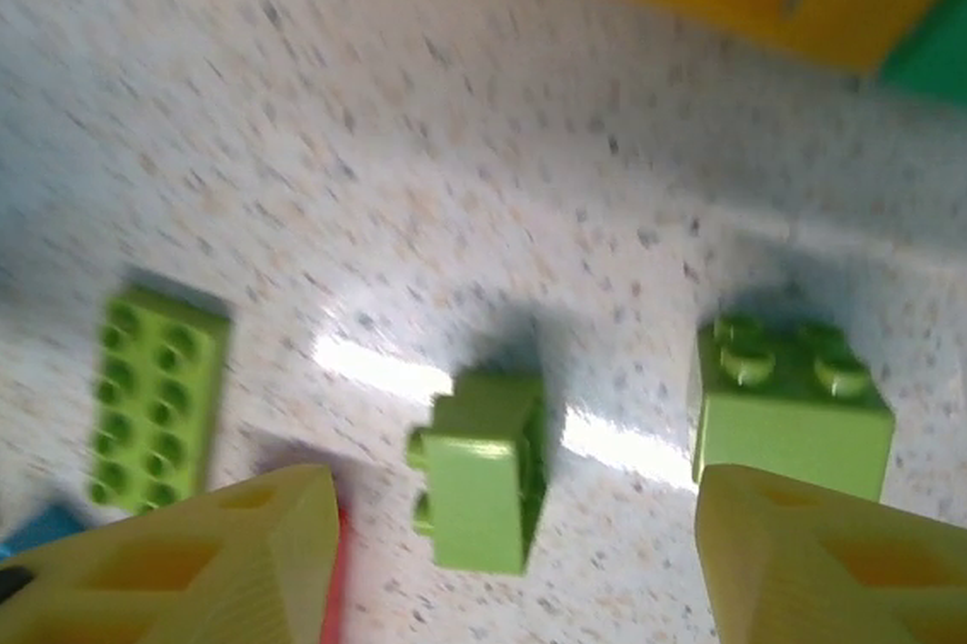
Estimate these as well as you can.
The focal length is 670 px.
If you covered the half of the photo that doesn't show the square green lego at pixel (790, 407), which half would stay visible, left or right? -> right
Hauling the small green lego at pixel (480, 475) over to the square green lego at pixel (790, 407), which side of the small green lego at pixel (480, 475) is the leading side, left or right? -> right
